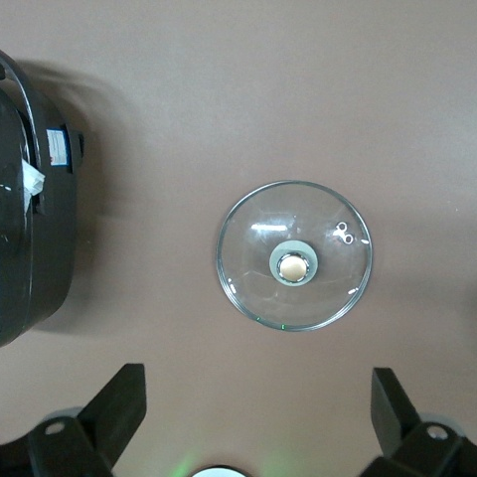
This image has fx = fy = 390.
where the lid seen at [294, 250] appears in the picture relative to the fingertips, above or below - above
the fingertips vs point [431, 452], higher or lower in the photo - higher
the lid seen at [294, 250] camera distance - 0.560 meters
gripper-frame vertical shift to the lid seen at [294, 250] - 0.016 meters up
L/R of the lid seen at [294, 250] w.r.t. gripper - right
